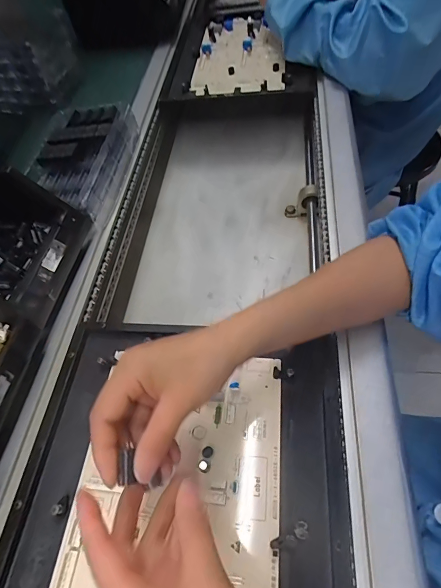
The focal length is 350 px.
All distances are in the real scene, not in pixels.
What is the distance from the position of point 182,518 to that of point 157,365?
0.09 metres

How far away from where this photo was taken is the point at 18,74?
593 mm

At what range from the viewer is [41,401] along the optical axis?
0.35 m

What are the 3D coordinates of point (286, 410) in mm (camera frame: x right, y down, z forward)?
(61, 107, 322)

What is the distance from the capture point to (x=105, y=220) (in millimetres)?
470

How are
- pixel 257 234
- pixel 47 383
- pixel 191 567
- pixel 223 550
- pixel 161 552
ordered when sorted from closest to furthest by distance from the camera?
pixel 191 567 < pixel 161 552 < pixel 223 550 < pixel 47 383 < pixel 257 234

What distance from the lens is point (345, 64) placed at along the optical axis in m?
0.52

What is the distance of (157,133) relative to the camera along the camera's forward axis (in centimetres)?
62.4

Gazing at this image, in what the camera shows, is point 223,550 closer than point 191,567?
No

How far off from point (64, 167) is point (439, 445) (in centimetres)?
59.6

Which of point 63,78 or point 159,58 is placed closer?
point 63,78

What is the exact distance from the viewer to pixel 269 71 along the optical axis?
627mm

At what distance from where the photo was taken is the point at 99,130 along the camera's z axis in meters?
0.51

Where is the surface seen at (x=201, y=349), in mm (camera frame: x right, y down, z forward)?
(-14, 39, 250)

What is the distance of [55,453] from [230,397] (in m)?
0.17

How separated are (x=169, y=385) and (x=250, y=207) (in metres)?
0.44

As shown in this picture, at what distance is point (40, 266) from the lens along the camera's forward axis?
381 millimetres

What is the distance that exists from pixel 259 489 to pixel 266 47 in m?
0.74

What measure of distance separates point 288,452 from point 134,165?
453mm

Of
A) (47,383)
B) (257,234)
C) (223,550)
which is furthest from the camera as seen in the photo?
(257,234)

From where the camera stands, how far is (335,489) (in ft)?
0.94

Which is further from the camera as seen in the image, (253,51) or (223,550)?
(253,51)

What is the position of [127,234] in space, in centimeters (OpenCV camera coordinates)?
(-13.5, -8.6, 51.1)
